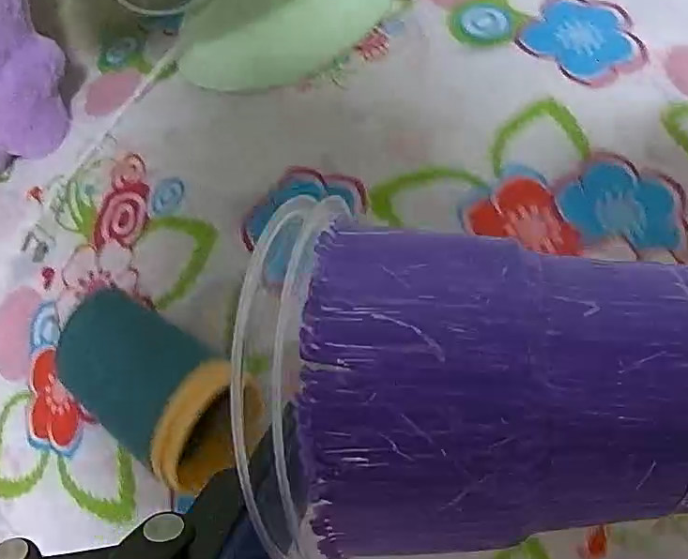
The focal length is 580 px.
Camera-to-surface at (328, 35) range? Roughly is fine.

38 centimeters

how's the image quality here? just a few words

a bit soft and grainy

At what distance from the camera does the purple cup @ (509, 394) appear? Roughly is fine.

8 centimeters

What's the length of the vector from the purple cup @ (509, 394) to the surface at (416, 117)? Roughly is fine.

29 centimeters

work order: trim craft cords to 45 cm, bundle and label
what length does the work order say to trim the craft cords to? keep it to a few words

45 cm

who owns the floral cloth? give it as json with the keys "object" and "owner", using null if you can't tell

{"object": "floral cloth", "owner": null}

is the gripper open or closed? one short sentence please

i can't tell, since too little of the gripper is in view.

